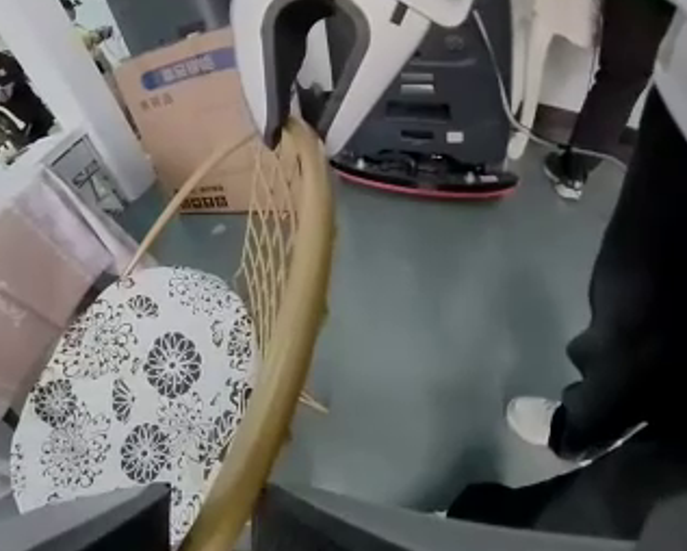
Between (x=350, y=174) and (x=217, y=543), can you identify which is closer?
(x=217, y=543)

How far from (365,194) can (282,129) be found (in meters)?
1.149

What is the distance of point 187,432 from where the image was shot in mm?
309

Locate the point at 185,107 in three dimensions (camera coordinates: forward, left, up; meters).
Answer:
(1.028, 0.510, 0.621)

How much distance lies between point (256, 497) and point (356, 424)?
723 millimetres

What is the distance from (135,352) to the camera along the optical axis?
389mm

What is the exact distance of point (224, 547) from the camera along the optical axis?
8.4 cm

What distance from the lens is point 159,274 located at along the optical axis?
435 millimetres

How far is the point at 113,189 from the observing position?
145.4 centimetres

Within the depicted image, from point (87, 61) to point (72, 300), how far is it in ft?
4.253

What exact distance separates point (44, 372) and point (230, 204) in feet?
3.476

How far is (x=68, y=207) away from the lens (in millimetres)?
524

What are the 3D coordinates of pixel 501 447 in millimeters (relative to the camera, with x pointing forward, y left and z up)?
(721, -387, -371)

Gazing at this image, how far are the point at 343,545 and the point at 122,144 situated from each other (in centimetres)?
184.9

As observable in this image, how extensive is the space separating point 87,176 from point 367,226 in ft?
4.332

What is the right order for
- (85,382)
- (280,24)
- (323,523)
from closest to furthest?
(323,523) < (280,24) < (85,382)

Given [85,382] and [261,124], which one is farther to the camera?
[85,382]

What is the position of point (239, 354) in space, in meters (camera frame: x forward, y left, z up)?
(0.361, 0.117, -0.092)

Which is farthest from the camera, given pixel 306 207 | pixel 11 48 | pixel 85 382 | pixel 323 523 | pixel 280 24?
pixel 11 48

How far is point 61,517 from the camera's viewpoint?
0.044m

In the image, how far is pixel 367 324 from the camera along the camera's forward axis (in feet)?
3.097

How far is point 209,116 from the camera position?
1052mm

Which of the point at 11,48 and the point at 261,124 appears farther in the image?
the point at 11,48
